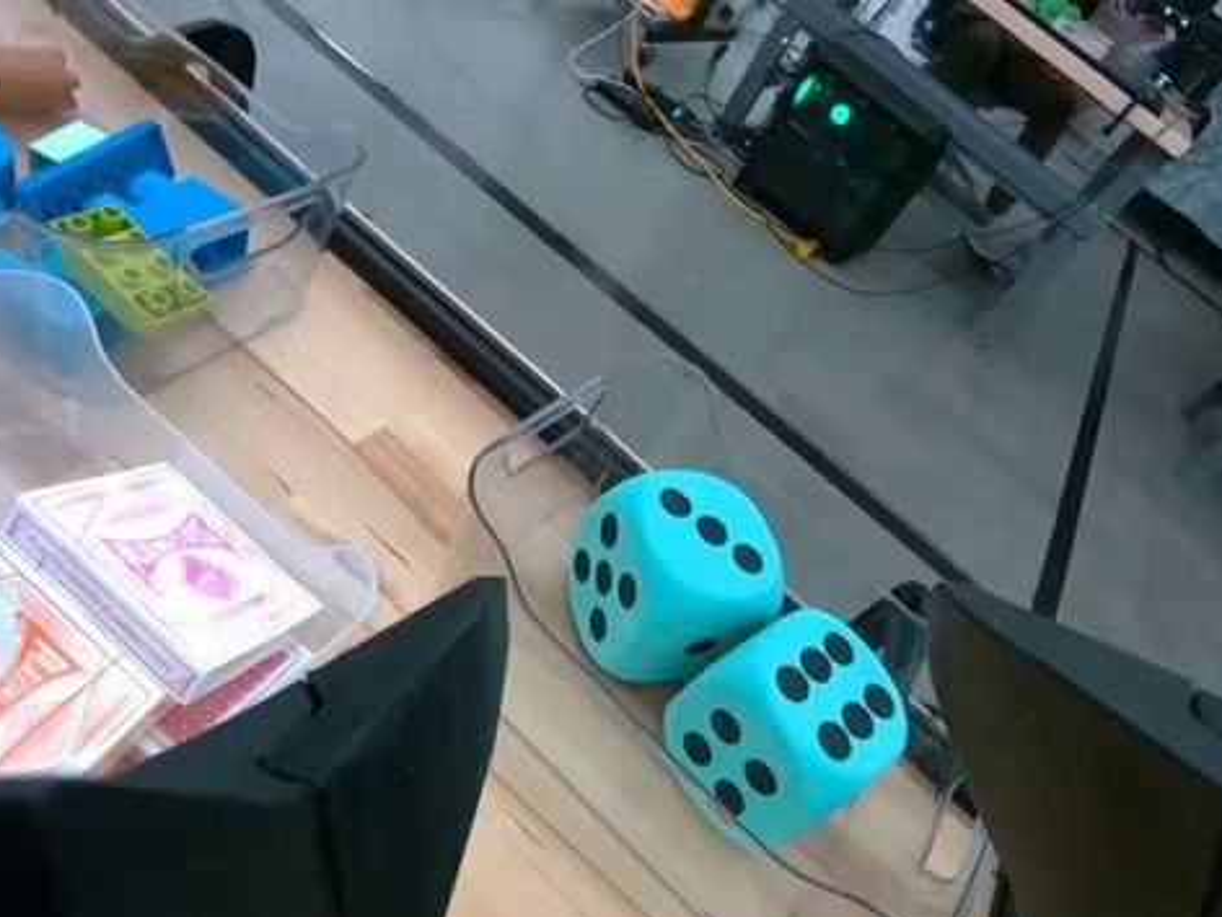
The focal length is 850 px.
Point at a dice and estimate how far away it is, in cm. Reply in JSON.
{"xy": [674, 573], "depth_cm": 37.6}
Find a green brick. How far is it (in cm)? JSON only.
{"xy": [151, 294], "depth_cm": 38.2}
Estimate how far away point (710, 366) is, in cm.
217.8
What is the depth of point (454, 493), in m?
0.455
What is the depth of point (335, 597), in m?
0.354
